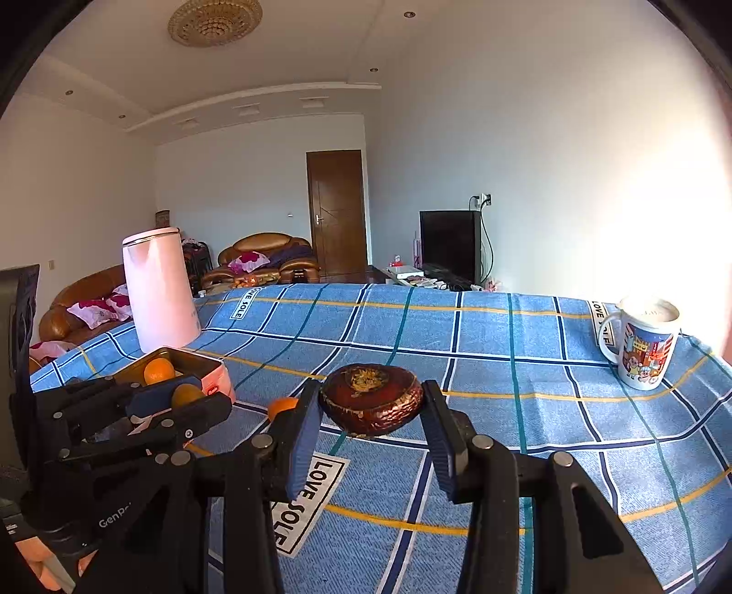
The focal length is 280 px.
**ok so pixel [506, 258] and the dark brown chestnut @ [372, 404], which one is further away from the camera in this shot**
pixel [506, 258]

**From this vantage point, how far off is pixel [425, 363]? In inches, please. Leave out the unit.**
13.4

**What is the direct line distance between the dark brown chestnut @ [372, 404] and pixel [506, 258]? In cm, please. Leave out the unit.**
163.0

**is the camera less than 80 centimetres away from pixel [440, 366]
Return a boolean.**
True

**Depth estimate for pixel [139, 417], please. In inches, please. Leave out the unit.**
4.7

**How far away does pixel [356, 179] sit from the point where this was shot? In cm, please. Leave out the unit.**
421.4

